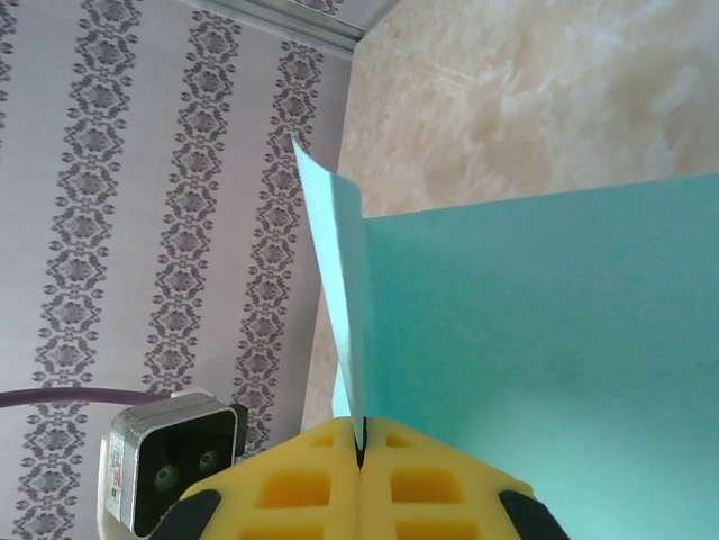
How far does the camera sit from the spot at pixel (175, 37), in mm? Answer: 629
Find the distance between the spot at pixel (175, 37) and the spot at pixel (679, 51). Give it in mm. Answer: 630
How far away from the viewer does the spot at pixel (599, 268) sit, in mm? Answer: 136
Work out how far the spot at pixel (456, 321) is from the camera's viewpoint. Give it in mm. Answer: 132
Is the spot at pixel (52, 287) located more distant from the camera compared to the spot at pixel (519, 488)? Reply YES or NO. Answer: YES
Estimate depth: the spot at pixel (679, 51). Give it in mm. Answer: 227
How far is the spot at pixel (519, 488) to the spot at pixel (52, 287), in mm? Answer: 683
